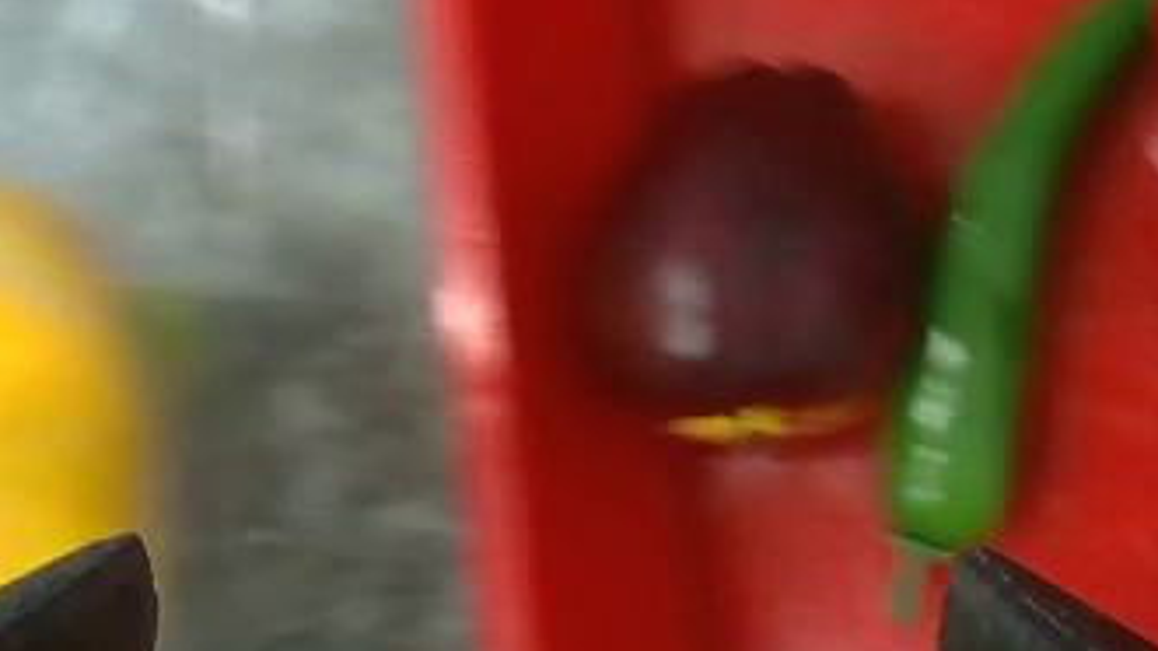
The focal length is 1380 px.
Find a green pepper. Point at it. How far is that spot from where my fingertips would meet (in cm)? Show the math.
Where the fingertips would meet: pixel (534, 580), depth ≈ 14.9 cm
Green pepper: pixel (949, 442), depth ≈ 29.8 cm
Ahead = object depth - fingertip depth = 29.8 - 14.9 = 14.9 cm
Right of the fingertips ≈ 8.5 cm
Down from the fingertips ≈ -1.1 cm
Total distance = √(ahead² + right² + down²) = √(14.9² + 8.5² + (-1.1)²) = 17.2 cm
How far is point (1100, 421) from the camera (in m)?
0.314
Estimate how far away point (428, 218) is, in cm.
38.5
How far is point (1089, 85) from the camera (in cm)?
29.5
